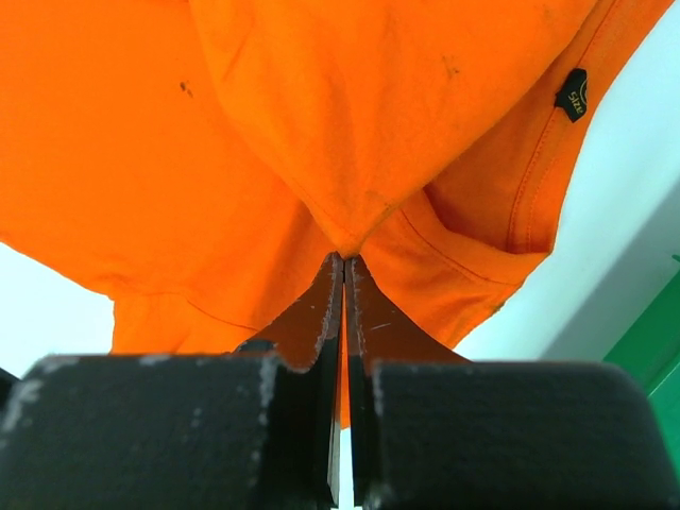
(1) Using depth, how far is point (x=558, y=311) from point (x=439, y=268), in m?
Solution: 0.069 meters.
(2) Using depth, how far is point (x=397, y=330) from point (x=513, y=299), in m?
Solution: 0.166 meters.
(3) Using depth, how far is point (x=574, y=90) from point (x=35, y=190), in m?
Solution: 0.318 meters.
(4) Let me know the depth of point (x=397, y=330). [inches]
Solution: 3.4 inches.
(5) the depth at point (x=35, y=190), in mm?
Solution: 265 millimeters.
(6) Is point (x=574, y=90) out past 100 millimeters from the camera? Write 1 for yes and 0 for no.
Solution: 1
